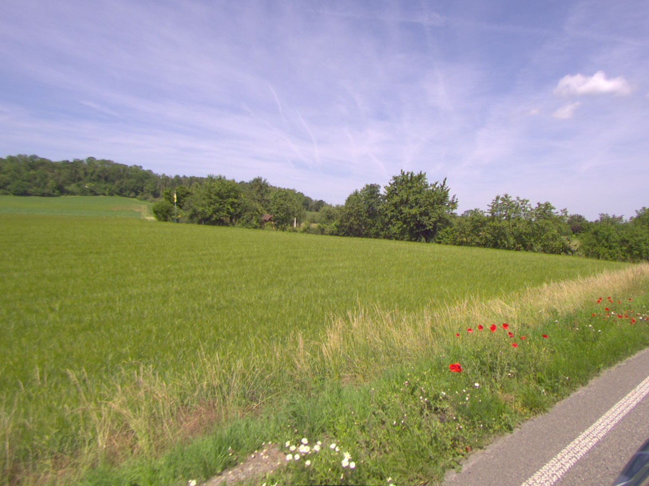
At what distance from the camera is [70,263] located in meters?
17.7

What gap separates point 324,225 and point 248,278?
40.3 m

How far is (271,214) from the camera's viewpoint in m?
59.9

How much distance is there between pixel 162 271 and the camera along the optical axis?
16.1m

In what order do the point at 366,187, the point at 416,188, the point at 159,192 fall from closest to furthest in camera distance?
the point at 416,188 → the point at 366,187 → the point at 159,192

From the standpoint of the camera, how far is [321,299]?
12.3m

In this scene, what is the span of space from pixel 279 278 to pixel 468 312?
745 centimetres

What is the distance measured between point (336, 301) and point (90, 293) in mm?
7419

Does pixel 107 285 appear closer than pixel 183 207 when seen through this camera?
Yes

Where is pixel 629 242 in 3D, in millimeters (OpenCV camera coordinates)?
(33789, -9, 43340)

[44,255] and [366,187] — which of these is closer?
[44,255]

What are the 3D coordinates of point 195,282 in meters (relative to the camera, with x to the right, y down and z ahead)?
(-4.52, 1.35, 14.35)

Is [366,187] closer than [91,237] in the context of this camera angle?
No

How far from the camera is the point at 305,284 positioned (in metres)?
15.0

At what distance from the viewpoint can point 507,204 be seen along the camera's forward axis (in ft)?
152

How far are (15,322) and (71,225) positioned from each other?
120ft

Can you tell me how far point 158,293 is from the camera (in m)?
12.4

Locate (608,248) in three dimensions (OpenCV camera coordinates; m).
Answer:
(31.32, 0.62, 43.30)

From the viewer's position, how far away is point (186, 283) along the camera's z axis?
568 inches

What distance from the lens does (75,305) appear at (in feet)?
35.7

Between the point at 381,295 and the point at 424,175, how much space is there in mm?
40955

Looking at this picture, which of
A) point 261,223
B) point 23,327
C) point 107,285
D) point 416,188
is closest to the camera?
point 23,327

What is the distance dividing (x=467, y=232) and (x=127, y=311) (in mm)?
43479
